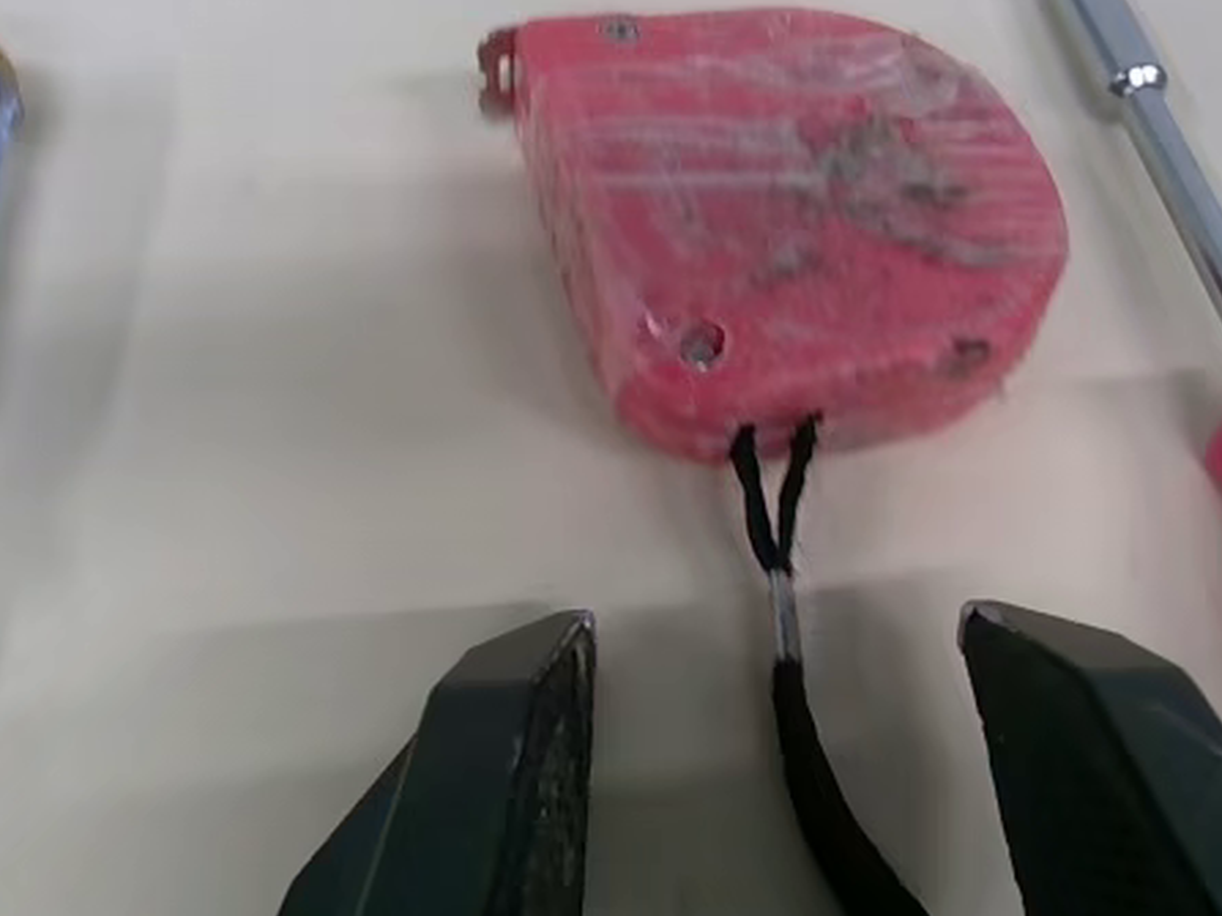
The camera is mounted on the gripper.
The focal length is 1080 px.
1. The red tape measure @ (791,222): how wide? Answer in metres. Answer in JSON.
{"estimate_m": 0.058}
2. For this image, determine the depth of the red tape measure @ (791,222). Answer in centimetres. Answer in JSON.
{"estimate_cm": 11.6}
